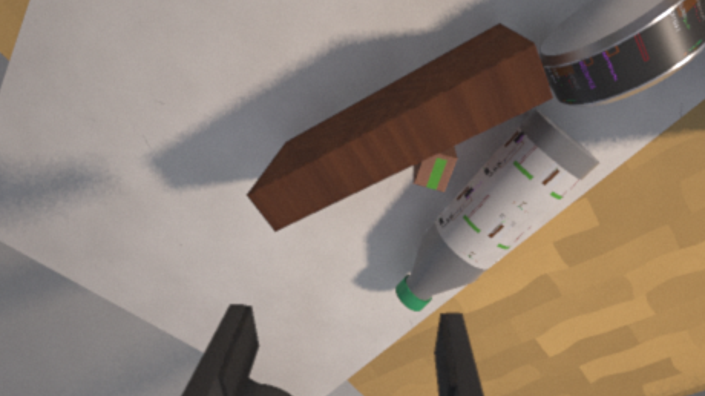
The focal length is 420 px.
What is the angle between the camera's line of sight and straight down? roughly 28°
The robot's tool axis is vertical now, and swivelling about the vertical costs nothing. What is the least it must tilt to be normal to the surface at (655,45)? roughly 1°
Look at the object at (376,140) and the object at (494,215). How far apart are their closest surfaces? roughly 2.7 centimetres
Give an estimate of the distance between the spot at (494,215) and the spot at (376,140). roughly 10.9 centimetres
